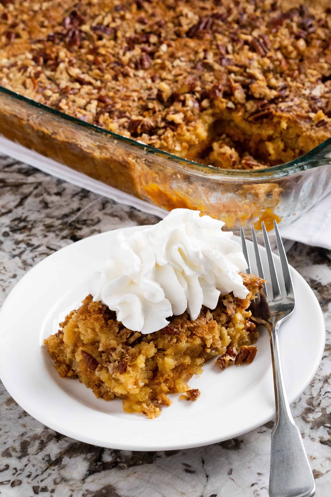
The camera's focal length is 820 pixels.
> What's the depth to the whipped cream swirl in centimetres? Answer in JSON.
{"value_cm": 39.8}
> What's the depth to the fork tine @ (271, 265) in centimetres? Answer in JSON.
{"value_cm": 44.6}
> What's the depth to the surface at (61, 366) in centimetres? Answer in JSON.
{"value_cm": 40.3}
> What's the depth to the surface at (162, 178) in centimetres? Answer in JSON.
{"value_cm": 52.2}
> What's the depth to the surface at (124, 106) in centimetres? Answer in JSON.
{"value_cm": 57.9}
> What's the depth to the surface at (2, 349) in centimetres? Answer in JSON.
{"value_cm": 39.9}
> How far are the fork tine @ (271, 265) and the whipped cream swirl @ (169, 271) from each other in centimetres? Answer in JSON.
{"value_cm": 7.4}
